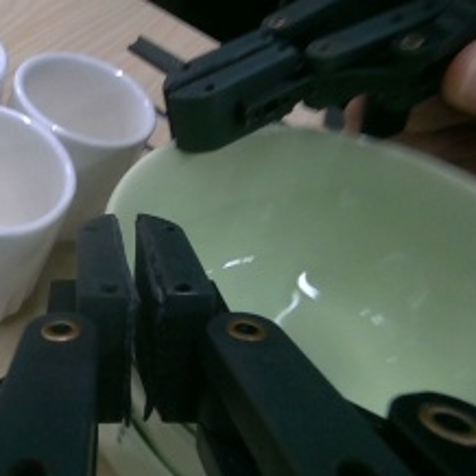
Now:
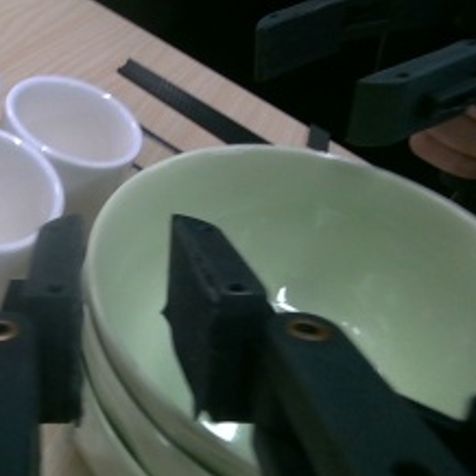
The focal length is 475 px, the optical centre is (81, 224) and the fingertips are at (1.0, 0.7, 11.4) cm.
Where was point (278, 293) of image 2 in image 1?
[298, 278]
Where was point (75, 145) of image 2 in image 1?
[86, 123]
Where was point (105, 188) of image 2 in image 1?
[118, 168]
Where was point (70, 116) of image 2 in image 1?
[81, 94]
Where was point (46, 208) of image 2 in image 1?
[58, 189]
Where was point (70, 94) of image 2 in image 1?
[81, 72]
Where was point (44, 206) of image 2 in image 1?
[55, 187]
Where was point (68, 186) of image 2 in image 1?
[79, 166]
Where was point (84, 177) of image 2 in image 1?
[95, 157]
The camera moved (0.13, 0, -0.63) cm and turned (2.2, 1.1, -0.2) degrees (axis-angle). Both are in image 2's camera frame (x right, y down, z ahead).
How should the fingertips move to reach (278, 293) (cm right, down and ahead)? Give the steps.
Same point in image 1: (298, 278)
Lens distortion: small
Without the rotation = (298, 278) rotated by (-2.2, -1.1, 0.2) degrees = (288, 297)
Disparity in x = 288 - 278 = 10 px
Pixels from centre = 288 - 81 = 207 px
Depth = (focal length * move right - pixels from centre * move ahead) / disparity = (475 * 0.13 - 207 * (-0.63)) / 10 = (61.75 - (-130.41)) / 10 = 192.16 / 10 = 19.2 cm
Right of the camera = (x - centre x) * depth / focal length = (278 - 81) * 19.2 / 475 = 8.0 cm
Down from the camera = (y - centre y) * depth / focal length = (293 - 224) * 19.2 / 475 = 2.8 cm
Offset = (right, down, depth) - fingertips = (8.0, 2.8, 19.2) - (1.0, 0.7, 11.4) = (7.0, 2.1, 7.8) cm
Between the fingers? no
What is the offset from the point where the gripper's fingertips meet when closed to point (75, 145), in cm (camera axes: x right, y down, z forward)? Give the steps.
Same point in image 1: (86, 123)
Lens distortion: small
Without the rotation = (86, 123) rotated by (-2.2, -1.1, 0.2) degrees = (77, 142)
Disparity in y = 142 - 145 = -3 px, too small to triangulate
Depth by eye ≈ 23.8 cm
Right of the camera = (x - centre x) * depth / focal length = (75 - 81) * 23.8 / 475 = -0.3 cm
Down from the camera = (y - centre y) * depth / focal length = (145 - 224) * 23.8 / 475 = -4.0 cm
Offset = (right, down, depth) - fingertips = (-0.3, -4.0, 23.8) - (1.0, 0.7, 11.4) = (-1.3, -4.7, 12.4) cm
Between the fingers? no
